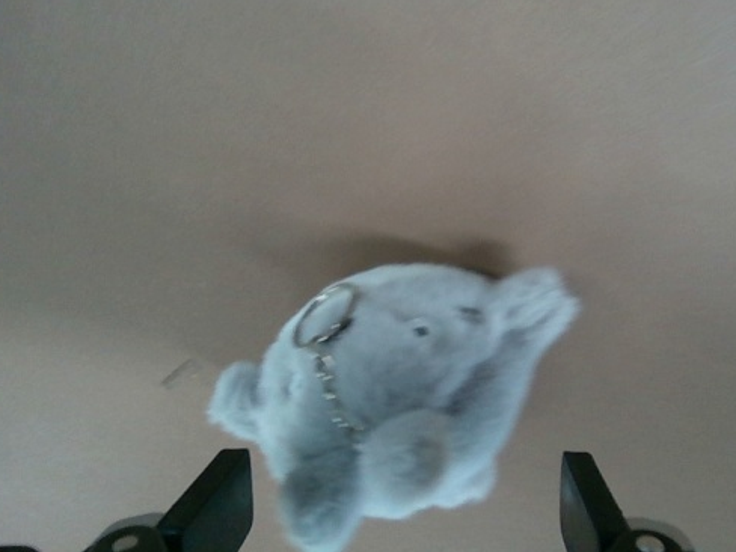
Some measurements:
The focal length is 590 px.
Would you say the white fluffy plush toy is less than 1 cm from the gripper's fingertips? Answer yes or no.
No
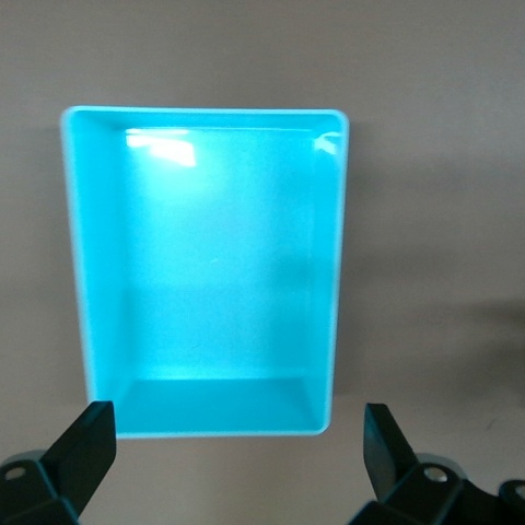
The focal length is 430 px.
Would you say the blue container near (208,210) is less than 60 cm from the gripper's fingertips? Answer yes or no.
Yes
